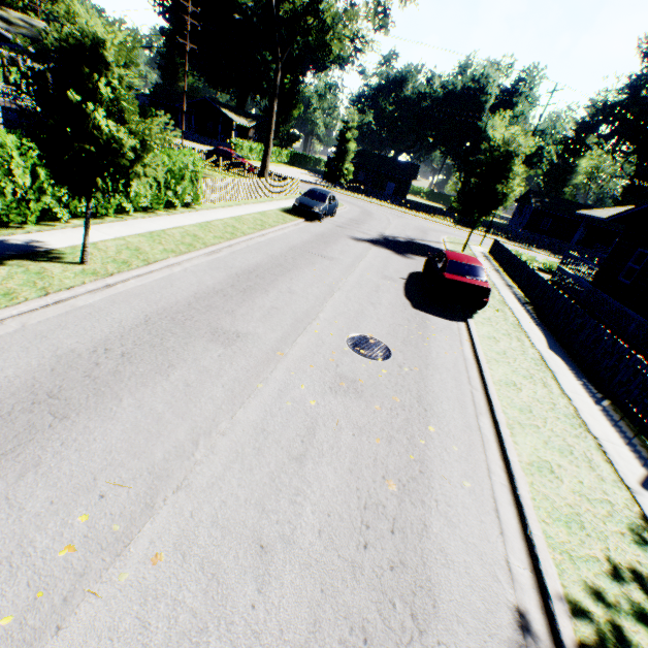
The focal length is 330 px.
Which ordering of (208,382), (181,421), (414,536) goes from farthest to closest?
(208,382), (181,421), (414,536)

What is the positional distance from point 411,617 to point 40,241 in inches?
420

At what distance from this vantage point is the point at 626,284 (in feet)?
51.4

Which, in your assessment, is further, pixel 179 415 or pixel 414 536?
pixel 179 415

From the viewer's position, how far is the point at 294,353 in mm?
6936

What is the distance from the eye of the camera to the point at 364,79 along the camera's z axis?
70.6 m

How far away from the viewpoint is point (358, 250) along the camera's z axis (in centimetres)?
1647

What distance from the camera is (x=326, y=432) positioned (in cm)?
520

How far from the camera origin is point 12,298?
5998mm

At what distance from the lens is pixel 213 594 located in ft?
10.1

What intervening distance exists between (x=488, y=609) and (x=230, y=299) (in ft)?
24.0

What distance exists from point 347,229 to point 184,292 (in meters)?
14.3

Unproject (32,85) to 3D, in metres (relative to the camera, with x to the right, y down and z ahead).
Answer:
(-5.46, -4.48, 6.17)

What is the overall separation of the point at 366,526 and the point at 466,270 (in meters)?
9.96

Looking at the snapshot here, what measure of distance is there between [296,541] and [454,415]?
160 inches

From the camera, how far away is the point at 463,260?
39.8ft

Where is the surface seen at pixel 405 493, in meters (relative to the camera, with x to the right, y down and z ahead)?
(1.12, 2.35, 4.58)

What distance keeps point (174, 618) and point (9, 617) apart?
1245mm

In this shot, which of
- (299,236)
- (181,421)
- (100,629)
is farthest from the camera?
(299,236)

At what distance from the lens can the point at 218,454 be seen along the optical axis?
4.37 m

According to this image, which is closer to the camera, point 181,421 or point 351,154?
point 181,421

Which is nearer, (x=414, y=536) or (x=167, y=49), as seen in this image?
(x=414, y=536)

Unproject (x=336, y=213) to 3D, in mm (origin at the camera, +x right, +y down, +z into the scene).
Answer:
(996, -8571, 25502)
